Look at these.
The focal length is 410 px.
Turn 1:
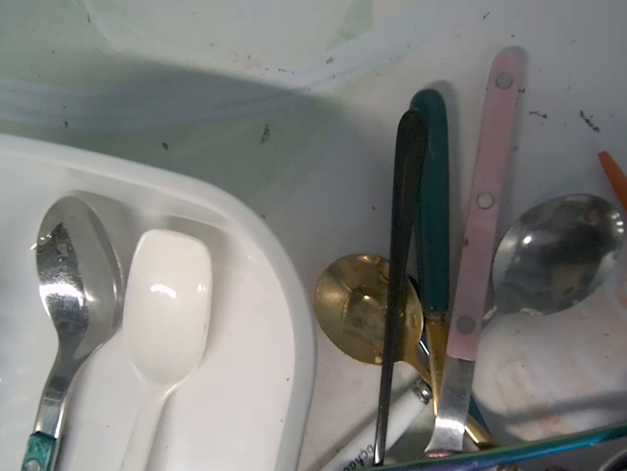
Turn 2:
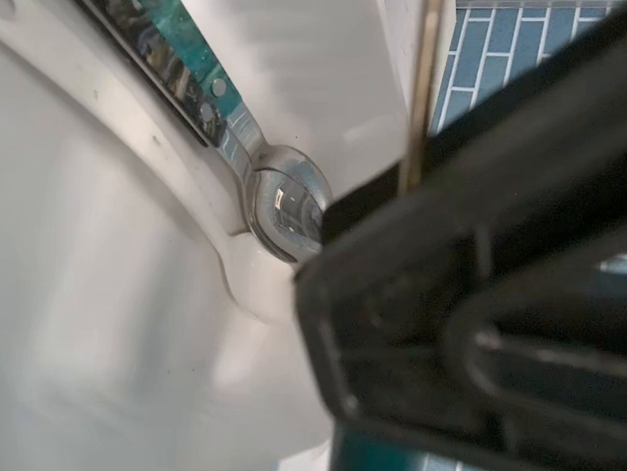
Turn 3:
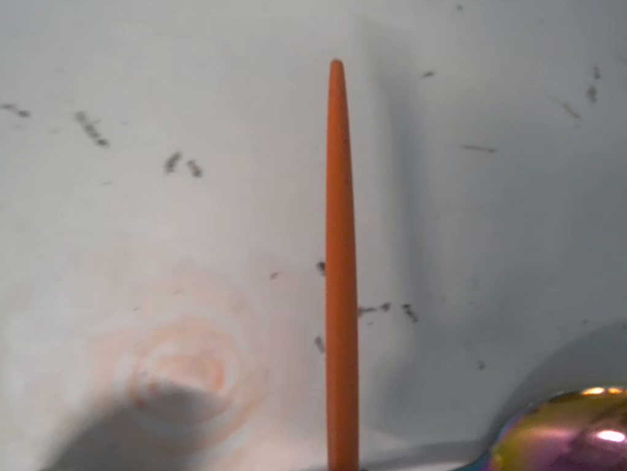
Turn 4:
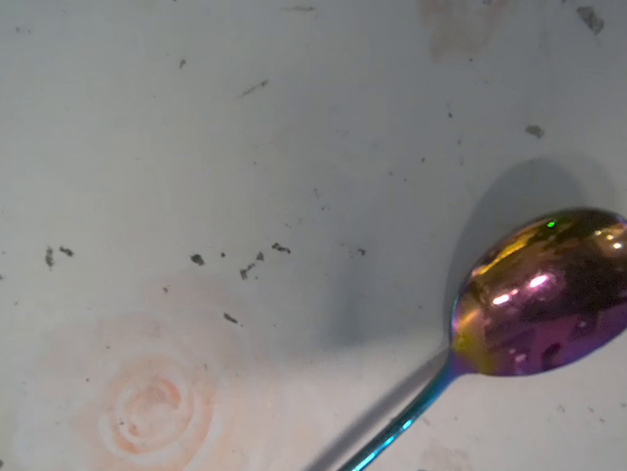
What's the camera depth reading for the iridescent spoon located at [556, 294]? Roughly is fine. Depth: 11 cm.
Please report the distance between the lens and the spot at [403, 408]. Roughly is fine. Roughly 13 cm.
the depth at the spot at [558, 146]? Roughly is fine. Roughly 12 cm.
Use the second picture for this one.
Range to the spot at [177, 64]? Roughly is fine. Maybe 15 cm.
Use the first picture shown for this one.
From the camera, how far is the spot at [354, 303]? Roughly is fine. 17 cm.
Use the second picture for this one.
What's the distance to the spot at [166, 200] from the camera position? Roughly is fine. Approximately 16 cm.
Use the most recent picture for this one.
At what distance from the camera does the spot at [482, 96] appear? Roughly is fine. The spot at [482, 96] sits about 12 cm away.
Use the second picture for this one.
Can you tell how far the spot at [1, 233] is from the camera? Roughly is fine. I'd say 11 cm.
